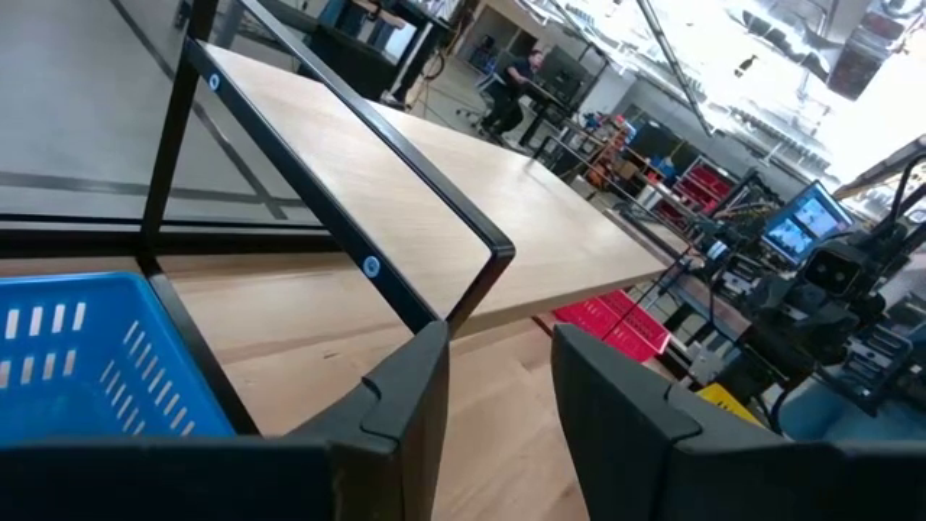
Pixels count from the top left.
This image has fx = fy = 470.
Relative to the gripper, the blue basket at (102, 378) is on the left.
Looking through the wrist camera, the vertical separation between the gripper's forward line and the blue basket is 6.6 cm down.
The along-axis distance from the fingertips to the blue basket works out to 8.4 cm.
